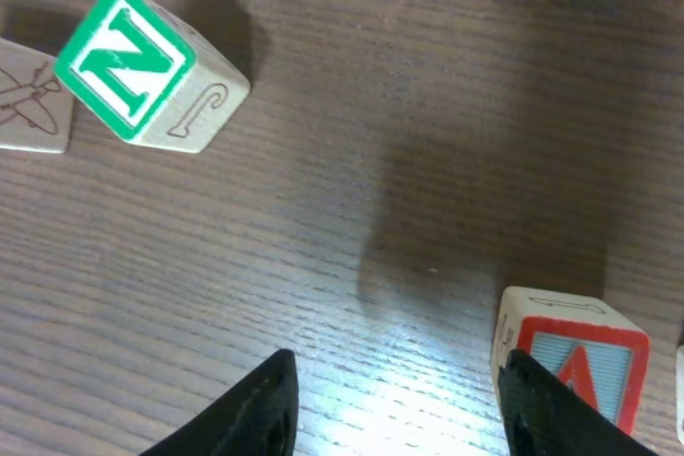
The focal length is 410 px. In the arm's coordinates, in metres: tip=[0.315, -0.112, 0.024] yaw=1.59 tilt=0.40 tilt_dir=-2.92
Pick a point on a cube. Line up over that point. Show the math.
Cube: pixel (31, 101)
Where the gripper would land: (402, 328)
Gap right in the image ~ -0.110 m
Gap up in the image ~ 0.068 m
Image right, in the arm's axes = (cos(yaw), sin(yaw)) = (cos(1.59), sin(1.59)) = (-0.019, 1.000)
Image up, in the arm's axes = (-sin(yaw), cos(yaw)) = (-1.000, -0.019)
Move = gap right * image right + gap up * image up = -0.110 * (-0.019, 1.000) + 0.068 * (-1.000, -0.019) = (-0.066, -0.111) m
Goal = tip + move = (0.315, -0.112) + (-0.066, -0.111) = (0.249, -0.223) m
Distance to move = sqrt((-0.066)**2 + (-0.111)**2) = 0.129 m
Lined up already (within 0.02 m)? 0.129 >= 0.02, so no
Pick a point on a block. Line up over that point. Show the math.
Block: pixel (148, 75)
Where the gripper would land: (402, 328)
Gap right in the image ~ -0.061 m
Gap up in the image ~ 0.070 m
Image right, in the arm's axes = (cos(yaw), sin(yaw)) = (cos(1.59), sin(1.59)) = (-0.019, 1.000)
Image up, in the arm's axes = (-sin(yaw), cos(yaw)) = (-1.000, -0.019)
Move = gap right * image right + gap up * image up = -0.061 * (-0.019, 1.000) + 0.070 * (-1.000, -0.019) = (-0.069, -0.062) m
Goal = tip + move = (0.315, -0.112) + (-0.069, -0.062) = (0.246, -0.174) m
Distance to move = sqrt((-0.069)**2 + (-0.062)**2) = 0.093 m
Lined up already (within 0.02 m)? 0.093 >= 0.02, so no
